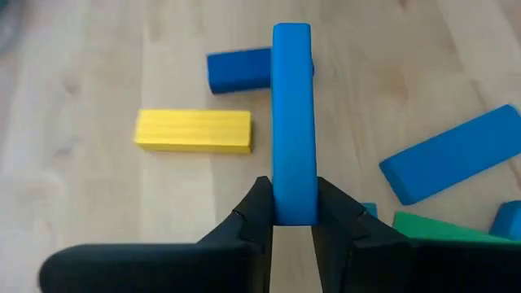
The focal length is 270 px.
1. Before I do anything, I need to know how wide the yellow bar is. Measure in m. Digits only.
0.026
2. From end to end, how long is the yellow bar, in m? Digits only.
0.072
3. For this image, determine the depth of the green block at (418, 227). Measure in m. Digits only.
0.149
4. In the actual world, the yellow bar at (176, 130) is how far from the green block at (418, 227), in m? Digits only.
0.154
